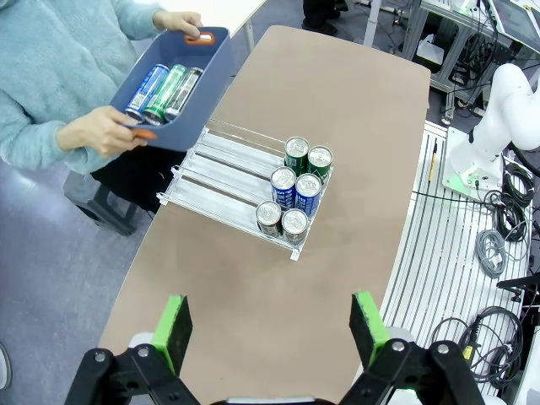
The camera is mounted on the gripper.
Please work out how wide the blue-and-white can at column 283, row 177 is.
Roughly 0.043 m

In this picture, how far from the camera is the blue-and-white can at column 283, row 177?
Roughly 0.605 m

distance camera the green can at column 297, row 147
Roughly 0.629 m

